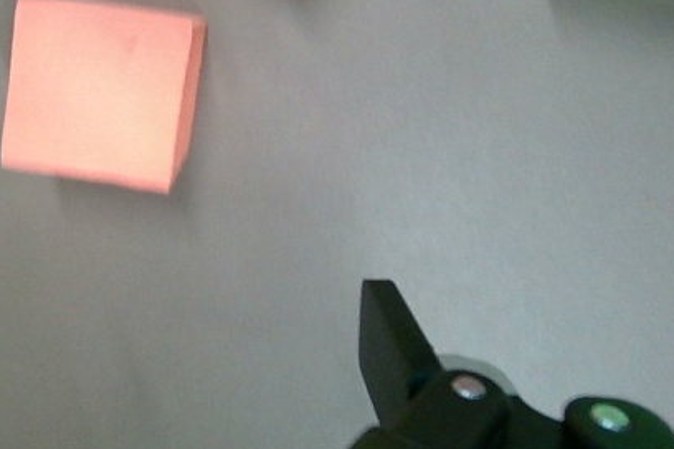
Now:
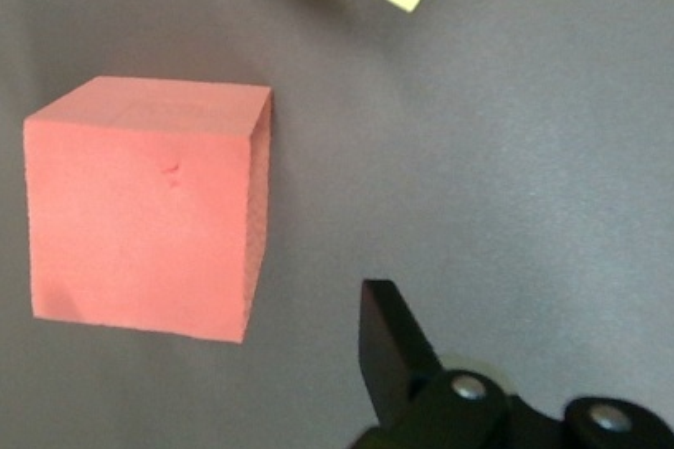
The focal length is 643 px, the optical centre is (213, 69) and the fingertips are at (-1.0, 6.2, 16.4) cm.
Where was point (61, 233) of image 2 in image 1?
[34, 91]
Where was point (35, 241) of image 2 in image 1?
[12, 96]
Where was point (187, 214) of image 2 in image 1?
[137, 82]
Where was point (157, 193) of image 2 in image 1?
[115, 64]
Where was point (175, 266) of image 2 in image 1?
[123, 124]
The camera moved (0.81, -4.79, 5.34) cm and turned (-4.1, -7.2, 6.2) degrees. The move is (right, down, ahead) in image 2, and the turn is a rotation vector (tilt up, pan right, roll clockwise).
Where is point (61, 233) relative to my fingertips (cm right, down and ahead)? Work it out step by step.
Match in image 1: (34, 91)
Lens distortion: small
With the camera's turn undone = (34, 91) rotated by (4.1, 7.2, -6.2) degrees = (119, 59)
Disparity in y = 59 − 233 = -174 px
Pixels from centre = 59 − 69 = -10 px
Depth = (focal length × move down − pixels from centre × move ahead) / disparity = (643 × (-4.79) − (-10) × 5.34) / (-174) = (-3079.97 − (-53.4)) / (-174) = -3026.57 / (-174) = 17.4 cm
Right of the camera = (x − centre x) × depth / focal length = (61 − 213) × 17.4 / 643 = -4.1 cm
Down from the camera = (y − centre y) × depth / focal length = (233 − 69) × 17.4 / 643 = 4.4 cm
From the fingertips = (right, down, depth) − fingertips = (-4.1, 4.4, 17.4) − (-1.0, 6.2, 16.4) = (-3.1, -1.8, 1.0) cm
Between the fingers? maybe
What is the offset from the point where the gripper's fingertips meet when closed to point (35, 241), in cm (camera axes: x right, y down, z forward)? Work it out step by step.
Match in image 1: (12, 96)
Lens distortion: small
With the camera's turn undone = (12, 96) rotated by (4.1, 7.2, -6.2) degrees = (99, 66)
Disparity in y = 66 − 241 = -175 px
Pixels from centre = 66 − 69 = -3 px
Depth = (focal length × move down − pixels from centre × move ahead) / disparity = (643 × (-4.79) − (-3) × 5.34) / (-175) = (-3079.97 − (-16.02)) / (-175) = -3063.95 / (-175) = 17.5 cm
Right of the camera = (x − centre x) × depth / focal length = (35 − 213) × 17.5 / 643 = -4.8 cm
Down from the camera = (y − centre y) × depth / focal length = (241 − 69) × 17.5 / 643 = 4.7 cm
From the fingertips = (right, down, depth) − fingertips = (-4.8, 4.7, 17.5) − (-1.0, 6.2, 16.4) = (-3.8, -1.5, 1.1) cm
Between the fingers? maybe
